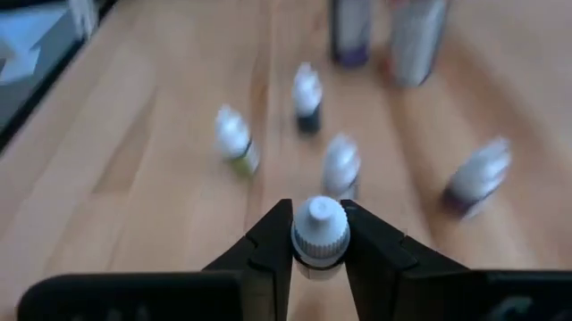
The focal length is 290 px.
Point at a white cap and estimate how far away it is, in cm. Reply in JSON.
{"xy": [319, 229], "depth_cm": 7.6}
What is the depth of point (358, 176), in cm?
17.8
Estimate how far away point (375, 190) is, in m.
0.170
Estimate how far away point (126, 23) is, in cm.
35.5
